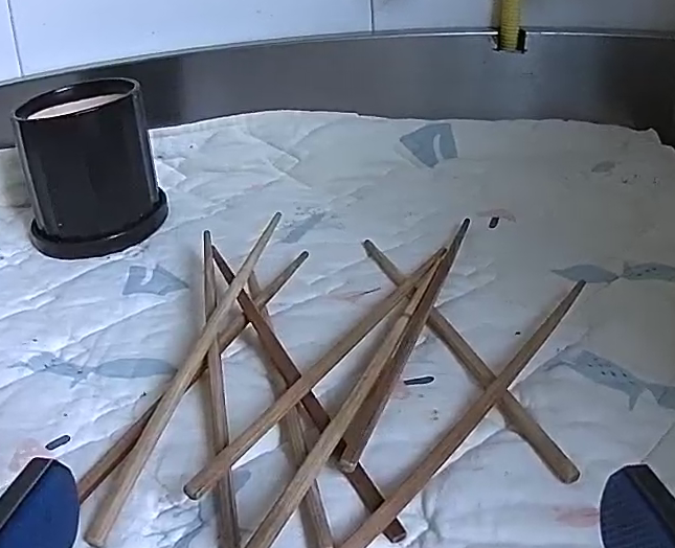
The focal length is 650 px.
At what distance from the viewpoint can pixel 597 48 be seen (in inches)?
21.01

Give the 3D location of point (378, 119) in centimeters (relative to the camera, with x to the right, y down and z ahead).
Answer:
(3.5, -13.3, 54.4)

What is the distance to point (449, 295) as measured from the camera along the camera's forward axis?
38.0cm

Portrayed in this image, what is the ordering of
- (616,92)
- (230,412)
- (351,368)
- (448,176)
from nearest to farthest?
(230,412), (351,368), (448,176), (616,92)

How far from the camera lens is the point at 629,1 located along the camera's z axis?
0.53 meters

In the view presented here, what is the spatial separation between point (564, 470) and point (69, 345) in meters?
0.28

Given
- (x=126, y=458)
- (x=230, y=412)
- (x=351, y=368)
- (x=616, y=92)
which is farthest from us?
(x=616, y=92)

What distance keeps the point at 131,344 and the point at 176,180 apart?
0.23 meters

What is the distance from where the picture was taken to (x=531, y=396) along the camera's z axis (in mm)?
295

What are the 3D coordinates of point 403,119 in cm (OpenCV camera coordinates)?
(5.7, -13.4, 54.4)

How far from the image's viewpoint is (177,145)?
1.806 ft

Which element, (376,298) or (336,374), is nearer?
(336,374)

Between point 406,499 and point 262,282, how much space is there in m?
0.20

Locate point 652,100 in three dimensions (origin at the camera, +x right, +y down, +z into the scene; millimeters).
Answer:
(308, -170, 559)

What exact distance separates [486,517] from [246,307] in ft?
0.61

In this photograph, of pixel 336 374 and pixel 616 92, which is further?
pixel 616 92

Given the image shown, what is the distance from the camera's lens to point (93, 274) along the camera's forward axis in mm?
430

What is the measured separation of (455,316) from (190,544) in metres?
0.19

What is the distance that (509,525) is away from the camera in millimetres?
232

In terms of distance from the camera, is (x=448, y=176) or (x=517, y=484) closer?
(x=517, y=484)

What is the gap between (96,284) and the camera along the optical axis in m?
0.42

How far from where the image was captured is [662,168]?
1.550 ft

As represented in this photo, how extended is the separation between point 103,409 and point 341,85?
0.35m
